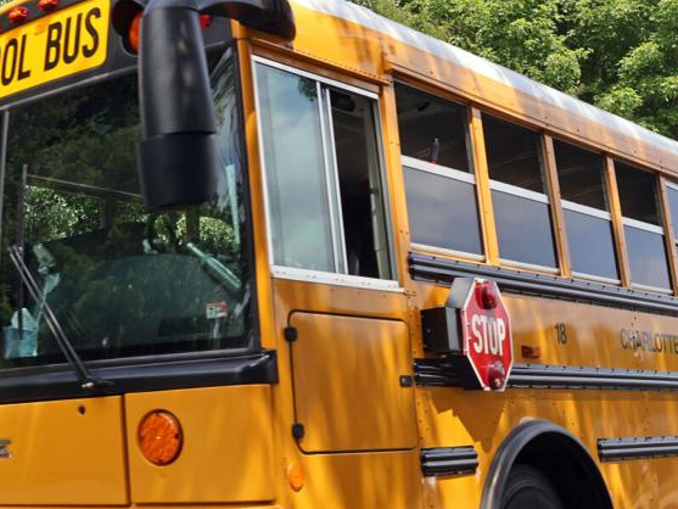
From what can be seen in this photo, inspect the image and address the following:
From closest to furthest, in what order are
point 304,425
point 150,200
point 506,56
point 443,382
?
point 150,200 → point 304,425 → point 443,382 → point 506,56

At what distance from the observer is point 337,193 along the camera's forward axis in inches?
178

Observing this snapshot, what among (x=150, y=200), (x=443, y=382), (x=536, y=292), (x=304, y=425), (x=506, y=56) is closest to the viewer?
(x=150, y=200)

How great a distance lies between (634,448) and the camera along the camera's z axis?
6213 mm

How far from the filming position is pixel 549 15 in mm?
23539

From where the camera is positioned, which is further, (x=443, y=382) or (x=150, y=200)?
(x=443, y=382)

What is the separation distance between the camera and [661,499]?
21.0ft

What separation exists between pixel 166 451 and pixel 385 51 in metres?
1.95

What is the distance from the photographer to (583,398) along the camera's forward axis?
19.3 ft

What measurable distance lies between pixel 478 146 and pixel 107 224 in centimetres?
191

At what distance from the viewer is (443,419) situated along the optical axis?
4781 mm

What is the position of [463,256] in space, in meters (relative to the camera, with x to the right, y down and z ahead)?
(0.54, 0.01, 5.22)

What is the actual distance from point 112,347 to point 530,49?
65.1ft

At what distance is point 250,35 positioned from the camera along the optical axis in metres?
4.27

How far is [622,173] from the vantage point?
266 inches

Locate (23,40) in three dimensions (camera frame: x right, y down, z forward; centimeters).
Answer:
(-129, -87, 482)

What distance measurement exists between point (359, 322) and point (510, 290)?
1.26m

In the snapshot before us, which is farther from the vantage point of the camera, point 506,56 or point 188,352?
point 506,56

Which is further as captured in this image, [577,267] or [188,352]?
[577,267]

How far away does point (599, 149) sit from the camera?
650cm

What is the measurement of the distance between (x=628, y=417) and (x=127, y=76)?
10.9 ft

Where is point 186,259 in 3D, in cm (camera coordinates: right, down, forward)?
(-55, 2, 421)

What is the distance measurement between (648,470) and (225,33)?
11.5 ft
